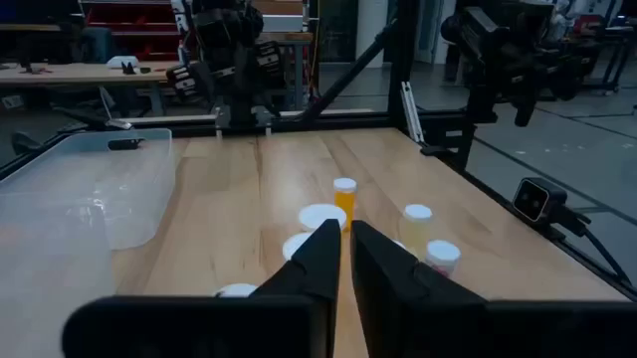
Check the distance from my fingertips to the bottles @ (345,197).
Options: 25.6 cm | 52.3 cm
Answer:
25.6 cm
